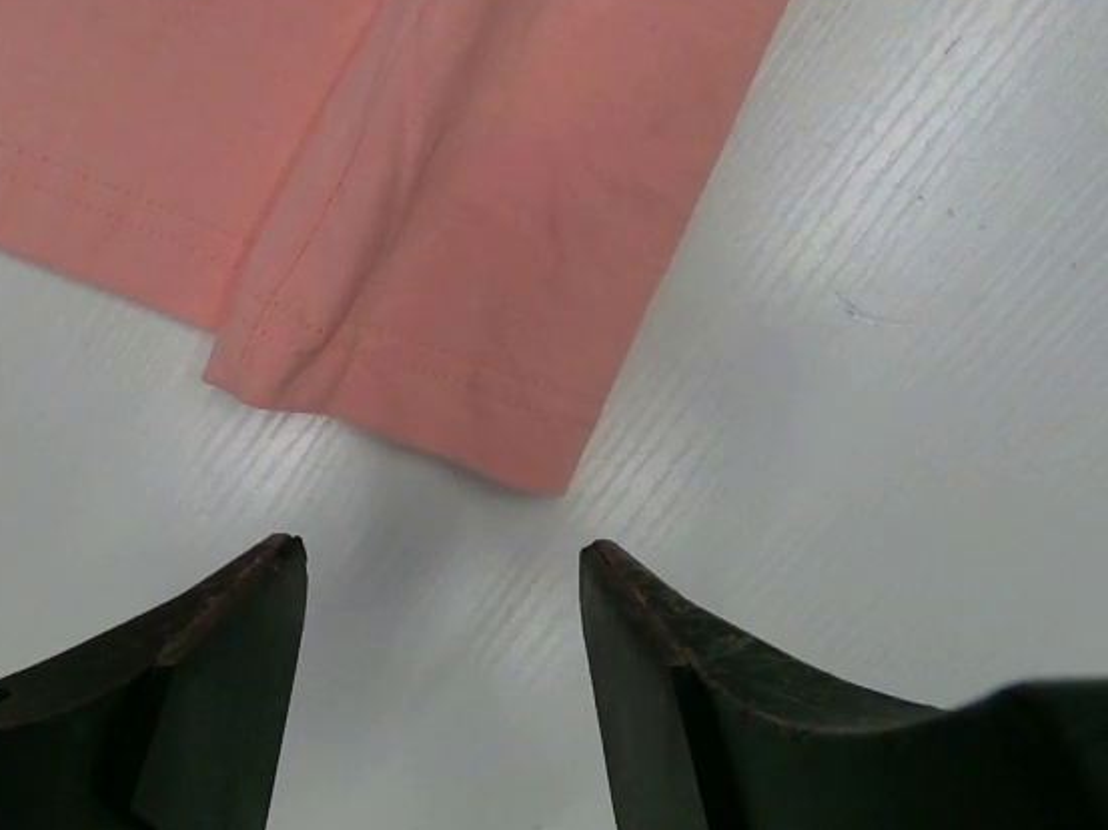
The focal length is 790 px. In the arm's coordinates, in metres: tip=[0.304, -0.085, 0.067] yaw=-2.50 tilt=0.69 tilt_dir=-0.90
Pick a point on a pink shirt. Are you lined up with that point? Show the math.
Pink shirt: at (415, 185)
Going straight down, the gripper lands at: (457, 485)
Error right in the image ≈ -0.008 m
Error up in the image ≈ 0.072 m
Image right, in the arm's axes = (cos(yaw), sin(yaw)) = (cos(-2.50), sin(-2.50)) = (-0.801, -0.598)
Image up, in the arm's axes = (-sin(yaw), cos(yaw)) = (0.598, -0.801)
Move = error right · image right + error up · image up = -0.008 · (-0.801, -0.598) + 0.072 · (0.598, -0.801) = (0.049, -0.053) m
Goal = tip + move = (0.304, -0.085) + (0.049, -0.053) = (0.353, -0.138) m
Length of the move = √(0.049² + (-0.053)²) = 0.072 m
Lined up (within 0.02 m)? 0.072 ≥ 0.02, so no
